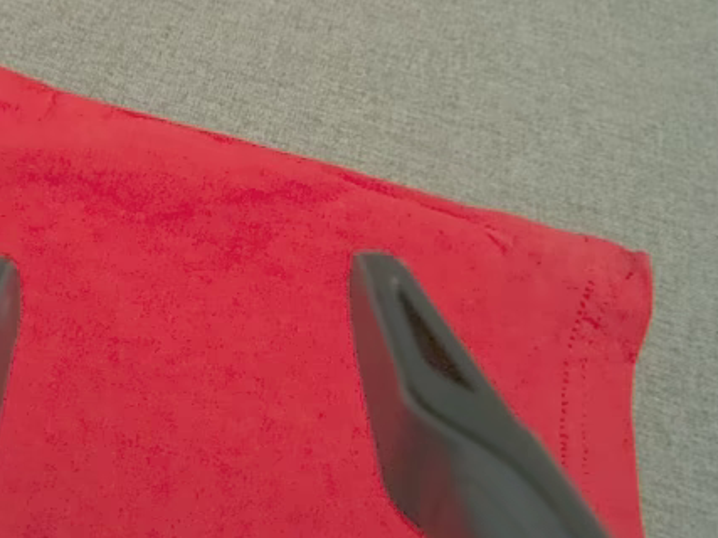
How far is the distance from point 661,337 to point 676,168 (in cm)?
6.8

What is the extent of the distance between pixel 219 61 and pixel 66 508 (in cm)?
15.0

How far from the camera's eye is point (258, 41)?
27.6 cm

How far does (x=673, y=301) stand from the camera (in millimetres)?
270

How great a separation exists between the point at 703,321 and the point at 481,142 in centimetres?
8.1

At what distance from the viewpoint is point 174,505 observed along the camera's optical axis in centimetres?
19.1

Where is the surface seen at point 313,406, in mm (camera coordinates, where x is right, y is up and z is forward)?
(-12, -34, 216)

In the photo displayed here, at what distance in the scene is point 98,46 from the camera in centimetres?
25.4

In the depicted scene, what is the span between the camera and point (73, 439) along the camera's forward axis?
189 millimetres

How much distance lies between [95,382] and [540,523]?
5.62 inches

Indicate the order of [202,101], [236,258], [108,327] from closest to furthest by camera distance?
[108,327]
[236,258]
[202,101]

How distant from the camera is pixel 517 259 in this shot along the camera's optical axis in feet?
0.843

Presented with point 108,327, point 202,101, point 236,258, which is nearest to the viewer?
point 108,327

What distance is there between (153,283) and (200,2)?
11.4 centimetres

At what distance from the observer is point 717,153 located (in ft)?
1.022

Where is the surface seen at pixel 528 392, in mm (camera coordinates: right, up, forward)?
(43, -32, 238)

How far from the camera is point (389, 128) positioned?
0.272m

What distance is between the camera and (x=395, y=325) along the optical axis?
10.0 cm

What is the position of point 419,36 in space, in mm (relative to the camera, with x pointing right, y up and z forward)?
(21, 81, 300)

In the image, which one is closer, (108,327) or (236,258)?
(108,327)

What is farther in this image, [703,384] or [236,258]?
[703,384]

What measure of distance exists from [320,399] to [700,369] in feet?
0.365
